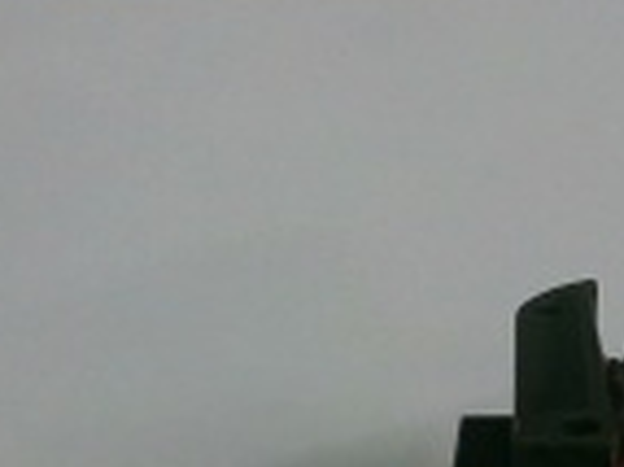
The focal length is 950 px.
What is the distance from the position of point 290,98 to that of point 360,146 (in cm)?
2.1

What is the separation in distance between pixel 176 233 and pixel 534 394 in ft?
0.379

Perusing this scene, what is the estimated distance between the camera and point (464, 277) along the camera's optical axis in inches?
7.19

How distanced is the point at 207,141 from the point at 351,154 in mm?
29

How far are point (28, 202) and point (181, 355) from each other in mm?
45

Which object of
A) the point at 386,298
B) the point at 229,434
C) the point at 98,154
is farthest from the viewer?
the point at 98,154

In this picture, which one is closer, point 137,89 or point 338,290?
point 338,290

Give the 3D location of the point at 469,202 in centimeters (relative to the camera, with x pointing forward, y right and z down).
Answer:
(19.9, 3.3, -0.7)

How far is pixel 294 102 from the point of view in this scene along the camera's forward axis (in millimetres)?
219

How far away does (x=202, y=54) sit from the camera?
0.229m

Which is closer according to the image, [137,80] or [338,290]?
[338,290]

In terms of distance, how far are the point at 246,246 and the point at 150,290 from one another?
0.77 inches

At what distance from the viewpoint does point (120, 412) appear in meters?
0.156

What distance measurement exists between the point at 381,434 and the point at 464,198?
2.51 inches

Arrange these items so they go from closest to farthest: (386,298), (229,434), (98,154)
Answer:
(229,434) → (386,298) → (98,154)

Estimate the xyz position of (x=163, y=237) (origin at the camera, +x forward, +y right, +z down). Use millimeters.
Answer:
(185, -26, 1)

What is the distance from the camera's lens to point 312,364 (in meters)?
0.165

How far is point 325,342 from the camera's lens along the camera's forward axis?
0.169 m

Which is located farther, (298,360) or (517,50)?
(517,50)

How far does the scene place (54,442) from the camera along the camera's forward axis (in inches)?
5.98

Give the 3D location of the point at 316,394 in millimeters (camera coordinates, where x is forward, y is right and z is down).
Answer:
(160, 1, 27)

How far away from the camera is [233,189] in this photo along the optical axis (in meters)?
0.196

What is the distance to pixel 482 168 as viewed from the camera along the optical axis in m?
0.207
